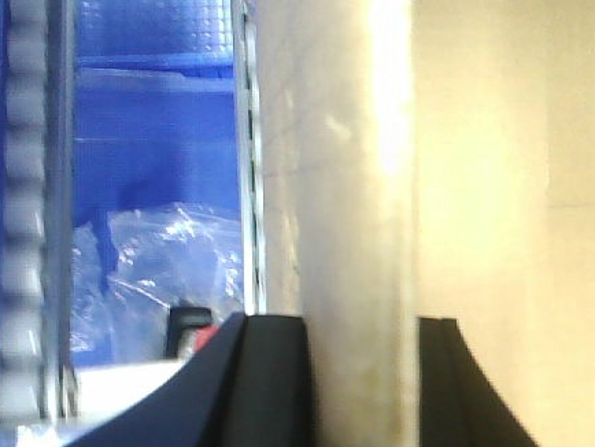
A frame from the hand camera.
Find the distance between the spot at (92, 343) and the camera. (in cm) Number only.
88.7
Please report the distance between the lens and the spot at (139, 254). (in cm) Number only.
90.7
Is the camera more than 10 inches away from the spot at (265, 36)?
Nope
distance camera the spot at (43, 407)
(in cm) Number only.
40.3
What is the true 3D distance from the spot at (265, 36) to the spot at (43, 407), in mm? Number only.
316
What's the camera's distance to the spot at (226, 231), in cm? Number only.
90.8
